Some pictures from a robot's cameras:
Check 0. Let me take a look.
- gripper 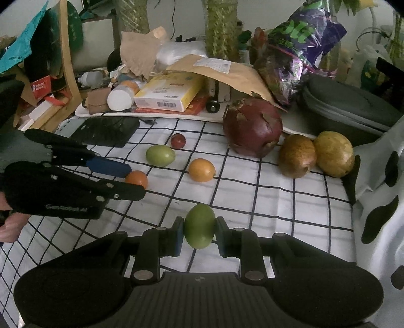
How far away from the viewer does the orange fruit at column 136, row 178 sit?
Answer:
I'd estimate 21.3 centimeters.
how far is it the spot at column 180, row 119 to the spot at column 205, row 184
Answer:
~13.9 centimeters
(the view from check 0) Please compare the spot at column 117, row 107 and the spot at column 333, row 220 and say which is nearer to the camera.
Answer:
the spot at column 333, row 220
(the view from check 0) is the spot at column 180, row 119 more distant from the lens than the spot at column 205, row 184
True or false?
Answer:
True
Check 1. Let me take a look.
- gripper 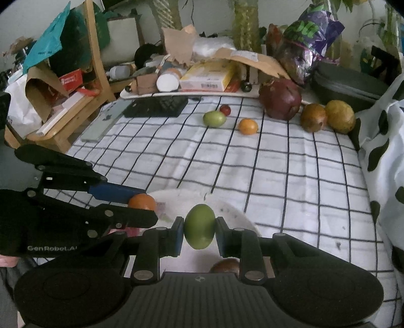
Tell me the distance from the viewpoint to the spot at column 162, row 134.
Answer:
Its depth is about 33.3 centimeters.
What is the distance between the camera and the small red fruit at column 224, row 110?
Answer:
About 32.9 centimeters.
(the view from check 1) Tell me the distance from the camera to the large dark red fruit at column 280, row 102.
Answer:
That's 26.9 centimeters.
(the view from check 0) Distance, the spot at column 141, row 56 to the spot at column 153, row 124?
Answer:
My estimate is 17.0 centimeters.
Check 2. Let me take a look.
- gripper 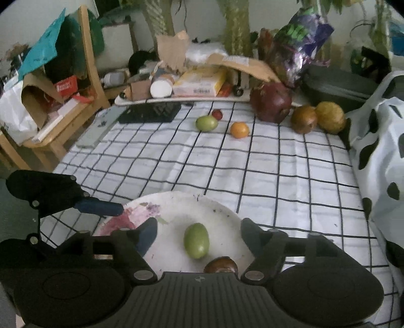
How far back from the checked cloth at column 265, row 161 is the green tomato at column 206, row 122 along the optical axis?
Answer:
Approximately 5.4 centimeters.
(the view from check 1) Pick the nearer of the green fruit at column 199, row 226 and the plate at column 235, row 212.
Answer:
The closer one is the green fruit.
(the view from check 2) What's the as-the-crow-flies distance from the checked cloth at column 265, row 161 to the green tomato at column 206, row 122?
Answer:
Around 12.2 centimeters, point to point.
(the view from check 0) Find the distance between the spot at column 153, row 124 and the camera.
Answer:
It's about 31.4 centimeters away.
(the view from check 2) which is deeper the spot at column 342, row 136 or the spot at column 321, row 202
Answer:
The spot at column 342, row 136, it's more distant.
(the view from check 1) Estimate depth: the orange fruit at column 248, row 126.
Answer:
About 28.1 centimeters.
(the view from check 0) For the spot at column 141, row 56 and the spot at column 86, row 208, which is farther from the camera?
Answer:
I think the spot at column 141, row 56.
